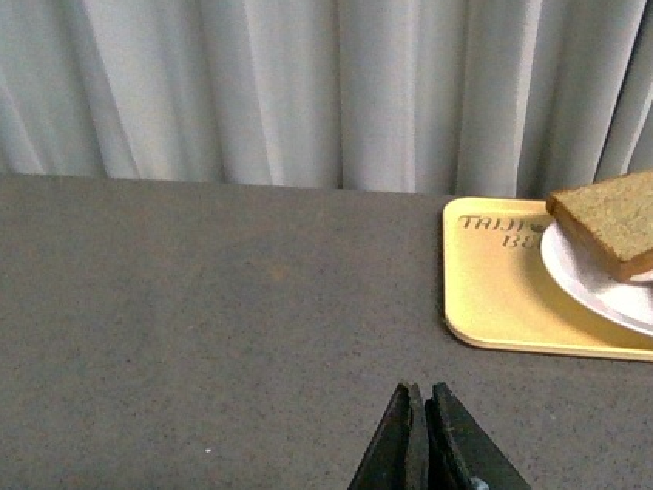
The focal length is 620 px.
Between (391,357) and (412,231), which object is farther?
(412,231)

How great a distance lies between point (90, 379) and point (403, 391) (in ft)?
1.294

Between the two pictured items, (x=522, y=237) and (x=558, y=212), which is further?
(x=522, y=237)

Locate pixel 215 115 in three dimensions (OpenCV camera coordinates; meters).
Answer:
(-0.119, -0.139, 0.678)

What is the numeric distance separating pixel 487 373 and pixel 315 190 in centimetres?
34.5

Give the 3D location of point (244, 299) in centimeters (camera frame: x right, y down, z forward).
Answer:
(-6.8, 4.6, 52.1)

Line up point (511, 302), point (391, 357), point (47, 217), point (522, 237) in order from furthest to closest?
point (47, 217) > point (522, 237) > point (511, 302) > point (391, 357)

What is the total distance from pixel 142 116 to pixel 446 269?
364 mm

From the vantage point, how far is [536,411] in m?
0.394

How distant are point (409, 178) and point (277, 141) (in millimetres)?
150

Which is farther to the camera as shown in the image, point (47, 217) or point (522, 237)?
point (47, 217)

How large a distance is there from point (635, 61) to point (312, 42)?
0.311m

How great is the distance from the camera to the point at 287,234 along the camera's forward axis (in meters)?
0.620

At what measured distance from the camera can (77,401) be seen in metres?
0.421

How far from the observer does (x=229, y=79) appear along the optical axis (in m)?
0.629

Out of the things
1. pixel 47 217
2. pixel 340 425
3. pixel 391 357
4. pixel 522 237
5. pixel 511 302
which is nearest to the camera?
pixel 340 425

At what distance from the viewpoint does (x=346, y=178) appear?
27.37 inches

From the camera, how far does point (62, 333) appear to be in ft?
1.601

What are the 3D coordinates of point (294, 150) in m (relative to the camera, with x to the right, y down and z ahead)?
(-0.035, -0.103, 0.690)

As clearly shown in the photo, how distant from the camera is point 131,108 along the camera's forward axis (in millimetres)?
657

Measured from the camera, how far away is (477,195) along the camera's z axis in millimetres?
675

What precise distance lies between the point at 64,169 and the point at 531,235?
1.752 ft

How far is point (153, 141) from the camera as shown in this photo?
69.1cm
